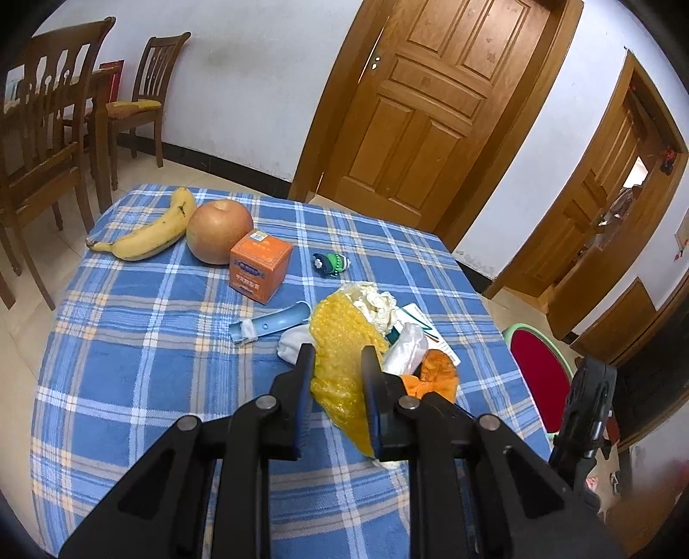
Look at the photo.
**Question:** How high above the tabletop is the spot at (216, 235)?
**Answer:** Its height is 4.8 cm.

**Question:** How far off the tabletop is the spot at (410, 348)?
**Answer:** It's 4.3 cm up.

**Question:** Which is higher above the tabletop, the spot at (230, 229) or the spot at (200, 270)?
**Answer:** It's the spot at (230, 229).

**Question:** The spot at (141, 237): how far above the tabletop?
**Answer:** It's 2.9 cm up.

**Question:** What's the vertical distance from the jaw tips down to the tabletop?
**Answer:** I'd estimate 9.0 cm.

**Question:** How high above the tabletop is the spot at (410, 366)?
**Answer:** Its height is 3.5 cm.

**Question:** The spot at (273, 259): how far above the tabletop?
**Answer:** It's 4.9 cm up.

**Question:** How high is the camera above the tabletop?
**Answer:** It's 19.9 cm up.

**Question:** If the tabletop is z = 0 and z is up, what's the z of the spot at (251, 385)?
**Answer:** Its height is 0.0 cm.

